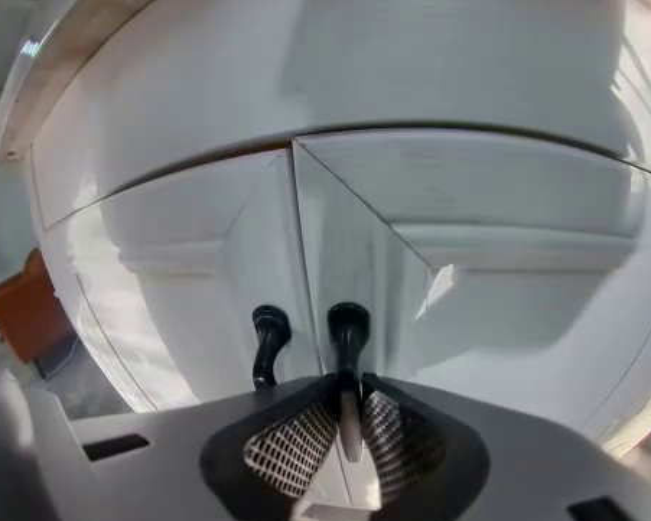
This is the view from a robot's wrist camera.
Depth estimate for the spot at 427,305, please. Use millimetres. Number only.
83
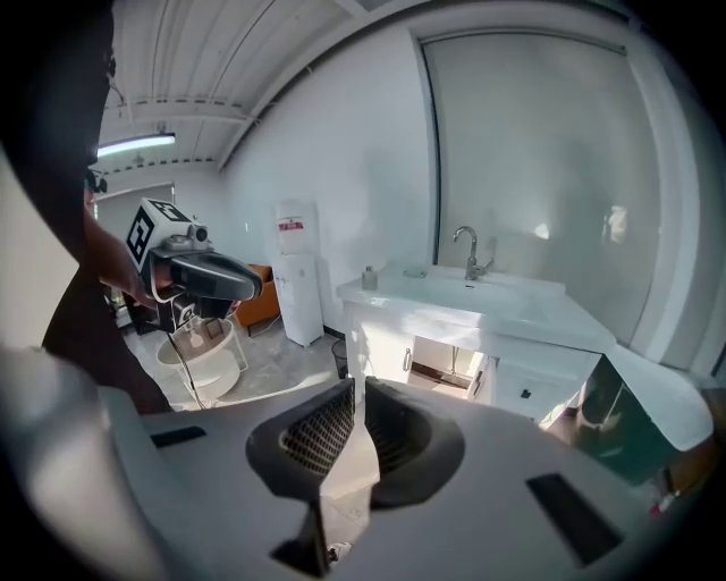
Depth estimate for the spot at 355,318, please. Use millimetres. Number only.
739
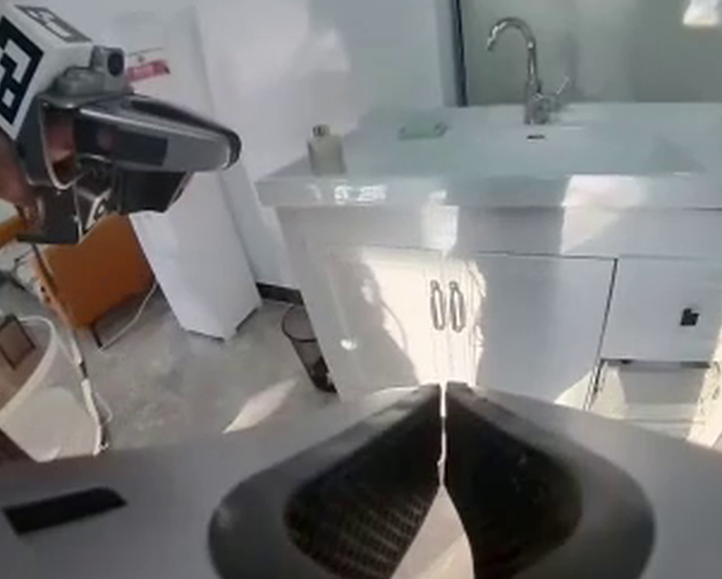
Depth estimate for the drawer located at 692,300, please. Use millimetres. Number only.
436
